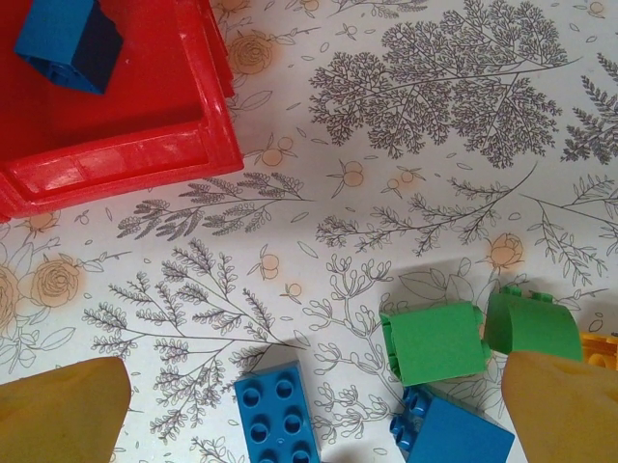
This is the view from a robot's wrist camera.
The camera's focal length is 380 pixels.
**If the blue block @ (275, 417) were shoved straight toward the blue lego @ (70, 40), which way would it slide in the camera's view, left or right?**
left

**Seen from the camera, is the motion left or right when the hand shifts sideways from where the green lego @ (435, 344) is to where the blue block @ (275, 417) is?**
left

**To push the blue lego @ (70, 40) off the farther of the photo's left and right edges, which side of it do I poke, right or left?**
left

